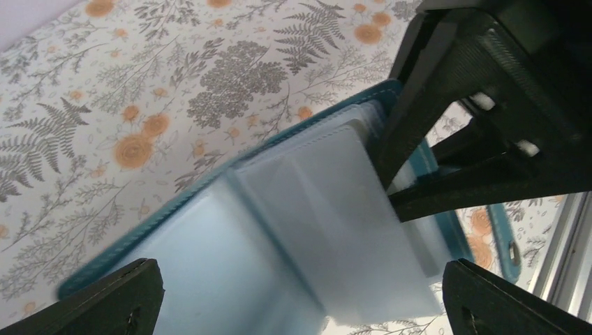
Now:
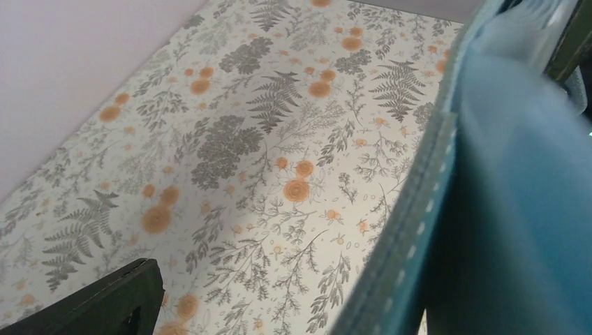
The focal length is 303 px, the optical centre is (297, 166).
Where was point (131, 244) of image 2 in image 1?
[96, 176]
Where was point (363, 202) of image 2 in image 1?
hidden
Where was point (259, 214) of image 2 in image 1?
hidden
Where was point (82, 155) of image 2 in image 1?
[54, 52]
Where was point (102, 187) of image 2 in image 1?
[72, 96]
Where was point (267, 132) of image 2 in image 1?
[293, 73]
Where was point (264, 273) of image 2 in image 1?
hidden
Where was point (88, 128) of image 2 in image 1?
[68, 19]
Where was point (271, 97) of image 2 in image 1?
[306, 30]
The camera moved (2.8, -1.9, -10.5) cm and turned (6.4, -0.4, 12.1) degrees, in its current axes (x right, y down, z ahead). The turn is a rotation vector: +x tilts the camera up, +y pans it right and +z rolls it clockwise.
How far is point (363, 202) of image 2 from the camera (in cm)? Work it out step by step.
Same point in image 1: hidden, so can't triangulate
Depth by eye ≈ 45.2 cm
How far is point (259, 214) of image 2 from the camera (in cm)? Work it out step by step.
Same point in image 1: hidden, so can't triangulate
Depth by eye ≈ 45.5 cm
